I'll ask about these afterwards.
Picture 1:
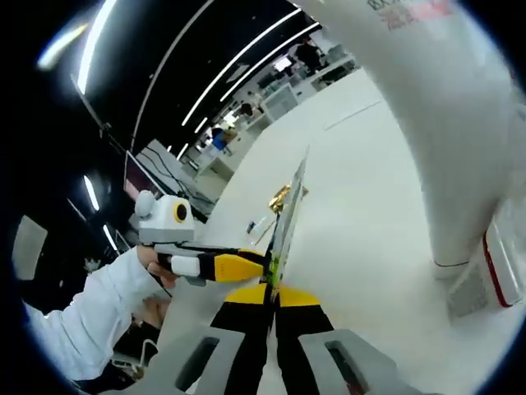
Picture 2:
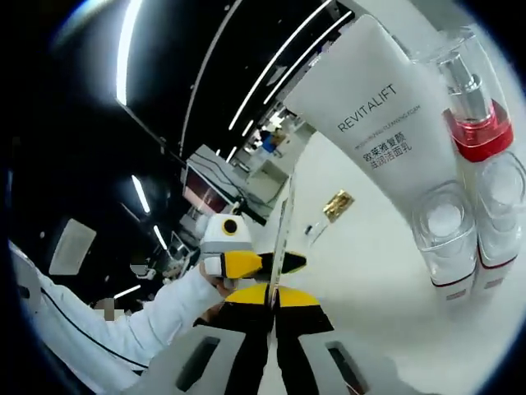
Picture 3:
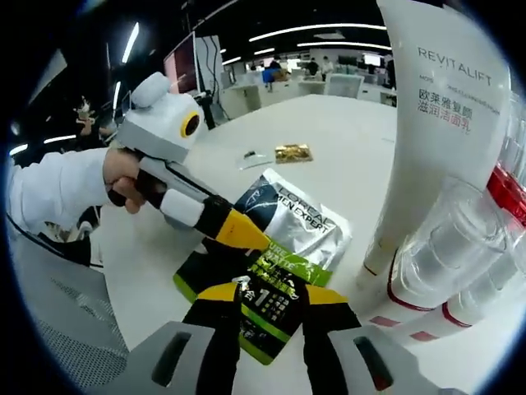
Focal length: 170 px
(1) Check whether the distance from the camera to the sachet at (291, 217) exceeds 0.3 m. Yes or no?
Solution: no
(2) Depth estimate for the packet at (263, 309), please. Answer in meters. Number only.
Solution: 0.12
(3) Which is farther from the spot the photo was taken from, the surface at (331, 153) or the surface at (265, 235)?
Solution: surface at (331, 153)
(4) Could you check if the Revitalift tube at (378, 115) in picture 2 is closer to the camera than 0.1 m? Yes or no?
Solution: yes
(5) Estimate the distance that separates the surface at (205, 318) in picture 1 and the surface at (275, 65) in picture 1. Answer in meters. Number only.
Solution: 5.06
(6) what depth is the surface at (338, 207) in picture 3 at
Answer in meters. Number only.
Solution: 0.20
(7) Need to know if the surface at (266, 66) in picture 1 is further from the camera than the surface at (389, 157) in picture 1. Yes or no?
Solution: yes
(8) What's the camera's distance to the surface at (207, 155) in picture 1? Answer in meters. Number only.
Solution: 3.15
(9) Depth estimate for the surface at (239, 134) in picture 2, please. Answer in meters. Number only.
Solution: 4.86
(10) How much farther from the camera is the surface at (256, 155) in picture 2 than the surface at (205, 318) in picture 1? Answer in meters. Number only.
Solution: 3.23
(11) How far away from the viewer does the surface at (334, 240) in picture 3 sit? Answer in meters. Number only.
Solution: 0.15
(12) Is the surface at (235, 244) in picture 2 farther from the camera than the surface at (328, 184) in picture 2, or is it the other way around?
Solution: surface at (328, 184) in picture 2
